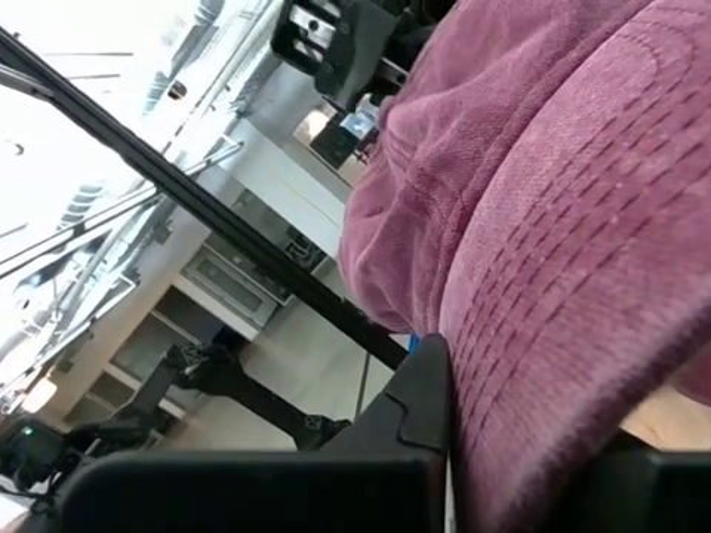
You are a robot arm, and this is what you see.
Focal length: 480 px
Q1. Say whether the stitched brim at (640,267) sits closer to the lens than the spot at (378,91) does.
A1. yes

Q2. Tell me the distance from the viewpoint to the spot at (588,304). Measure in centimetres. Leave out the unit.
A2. 6.3

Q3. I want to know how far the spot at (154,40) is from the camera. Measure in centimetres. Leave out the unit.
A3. 373.8

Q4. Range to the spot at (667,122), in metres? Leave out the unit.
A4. 0.065

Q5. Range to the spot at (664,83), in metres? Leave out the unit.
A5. 0.069

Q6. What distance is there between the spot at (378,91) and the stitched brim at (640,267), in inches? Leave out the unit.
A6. 9.8

